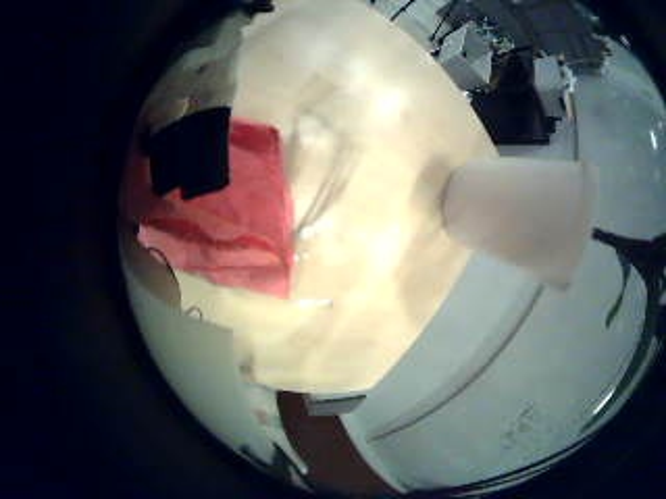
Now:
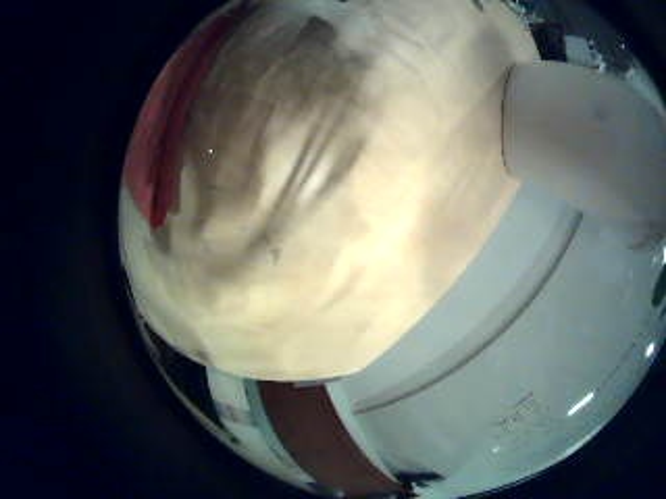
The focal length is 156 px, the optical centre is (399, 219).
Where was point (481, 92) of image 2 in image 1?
[425, 210]
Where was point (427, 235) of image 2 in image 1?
[404, 288]
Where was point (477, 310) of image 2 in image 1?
[477, 334]
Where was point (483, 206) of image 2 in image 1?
[443, 264]
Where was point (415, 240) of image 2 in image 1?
[397, 291]
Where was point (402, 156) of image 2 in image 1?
[384, 259]
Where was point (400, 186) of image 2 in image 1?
[385, 270]
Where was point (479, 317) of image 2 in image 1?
[479, 339]
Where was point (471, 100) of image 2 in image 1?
[418, 220]
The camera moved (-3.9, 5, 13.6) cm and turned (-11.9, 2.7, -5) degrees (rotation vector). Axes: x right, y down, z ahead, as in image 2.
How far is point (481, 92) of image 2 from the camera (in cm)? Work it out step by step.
Same point in image 1: (425, 210)
Lens distortion: too large to triangulate
Estimated depth ≈ 10.1 cm
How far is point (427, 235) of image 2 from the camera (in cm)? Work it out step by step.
Same point in image 1: (404, 288)
Lens distortion: small
Corrected for the turn = (404, 288) rotated by (11.9, -2.7, 5) degrees = (392, 252)
Disparity in x = 392 - 427 = -35 px
Pixels from centre = 392 - 399 = -7 px
Depth = (focal length * move right - pixels from centre * move ahead) / disparity = (156 * (-3.9) - (-7) * 13.6) / (-35) = (-608.4 - (-95.2)) / (-35) = -513.2 / (-35) = 14.7 cm
